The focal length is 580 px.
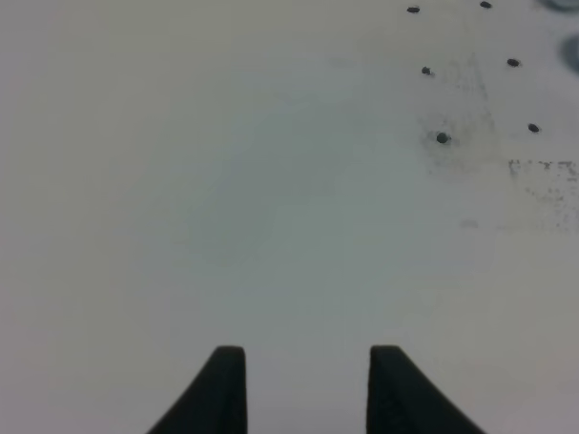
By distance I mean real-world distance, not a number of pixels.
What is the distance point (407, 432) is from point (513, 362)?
0.28 m

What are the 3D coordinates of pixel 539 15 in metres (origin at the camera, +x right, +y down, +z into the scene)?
(0.226, -0.182, 0.527)

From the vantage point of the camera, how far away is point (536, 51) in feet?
1.63

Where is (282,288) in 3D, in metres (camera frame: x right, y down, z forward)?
(-0.004, 0.045, 0.361)

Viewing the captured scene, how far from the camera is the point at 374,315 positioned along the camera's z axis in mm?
351

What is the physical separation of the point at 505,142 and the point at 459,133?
34 mm

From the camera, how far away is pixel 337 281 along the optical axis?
1.196 feet

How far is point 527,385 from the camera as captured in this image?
1.075 ft

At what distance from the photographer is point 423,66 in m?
0.48

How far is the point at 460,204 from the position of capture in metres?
0.40

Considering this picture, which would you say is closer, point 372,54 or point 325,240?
point 325,240

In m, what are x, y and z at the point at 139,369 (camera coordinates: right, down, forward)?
(-0.085, 0.086, 0.329)

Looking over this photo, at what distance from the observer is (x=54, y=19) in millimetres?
509

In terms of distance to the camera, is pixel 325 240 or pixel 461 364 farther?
pixel 325 240

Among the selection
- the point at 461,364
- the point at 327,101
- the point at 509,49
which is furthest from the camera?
the point at 509,49

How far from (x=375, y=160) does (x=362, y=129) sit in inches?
1.26

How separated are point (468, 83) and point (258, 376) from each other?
11.63 inches

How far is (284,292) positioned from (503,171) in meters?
0.19

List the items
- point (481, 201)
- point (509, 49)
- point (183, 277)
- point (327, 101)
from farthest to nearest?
1. point (509, 49)
2. point (327, 101)
3. point (481, 201)
4. point (183, 277)

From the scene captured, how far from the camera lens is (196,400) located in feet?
0.31

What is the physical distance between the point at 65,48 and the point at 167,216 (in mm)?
197

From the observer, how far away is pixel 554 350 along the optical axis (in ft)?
1.12

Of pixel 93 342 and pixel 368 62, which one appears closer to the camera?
pixel 93 342
